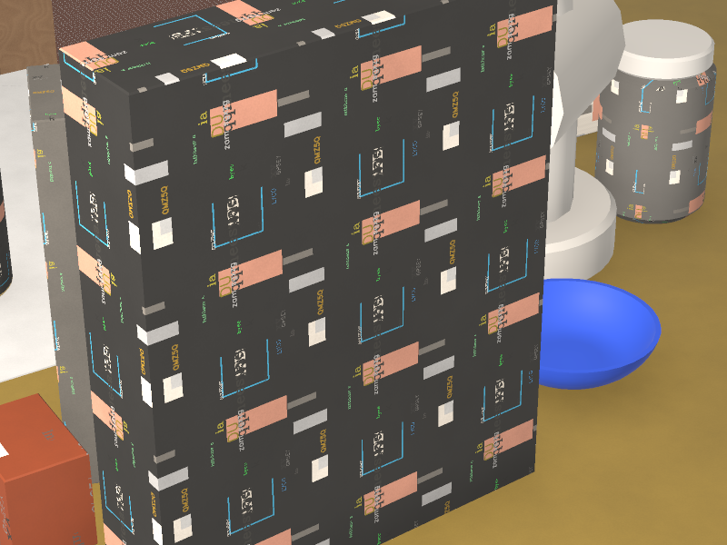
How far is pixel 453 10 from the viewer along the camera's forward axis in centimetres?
82.4

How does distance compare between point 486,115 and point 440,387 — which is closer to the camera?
point 486,115

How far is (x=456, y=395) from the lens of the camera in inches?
36.66

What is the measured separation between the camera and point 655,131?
1.19 m

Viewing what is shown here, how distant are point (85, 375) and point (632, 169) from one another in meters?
0.42

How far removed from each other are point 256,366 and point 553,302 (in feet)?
1.05

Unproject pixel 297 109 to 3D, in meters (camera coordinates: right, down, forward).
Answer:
(-0.028, -0.069, 0.793)

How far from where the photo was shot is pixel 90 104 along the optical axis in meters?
0.77

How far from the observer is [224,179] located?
78.4cm

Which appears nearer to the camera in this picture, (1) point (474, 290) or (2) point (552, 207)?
(1) point (474, 290)

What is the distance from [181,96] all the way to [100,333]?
0.440 feet

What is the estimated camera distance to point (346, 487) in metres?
0.91

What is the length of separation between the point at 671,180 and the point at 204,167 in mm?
510

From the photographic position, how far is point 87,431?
0.97 m

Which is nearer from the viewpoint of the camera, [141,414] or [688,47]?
[141,414]

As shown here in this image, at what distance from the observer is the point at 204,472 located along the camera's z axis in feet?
2.78

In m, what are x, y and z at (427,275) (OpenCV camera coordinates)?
(0.030, 0.002, 0.883)
